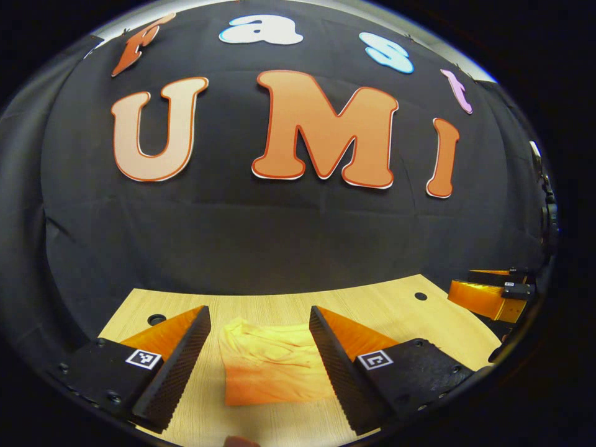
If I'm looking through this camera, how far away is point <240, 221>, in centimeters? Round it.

About 49 centimetres.

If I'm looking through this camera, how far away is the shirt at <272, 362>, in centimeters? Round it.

About 32 centimetres.

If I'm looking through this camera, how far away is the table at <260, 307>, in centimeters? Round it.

About 52 centimetres.

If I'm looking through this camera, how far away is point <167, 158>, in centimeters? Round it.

About 39 centimetres.

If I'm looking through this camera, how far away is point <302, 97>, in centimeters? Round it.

About 40 centimetres.

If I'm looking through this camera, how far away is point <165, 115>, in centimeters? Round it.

About 34 centimetres.

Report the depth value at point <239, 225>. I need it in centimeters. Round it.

About 49 centimetres.

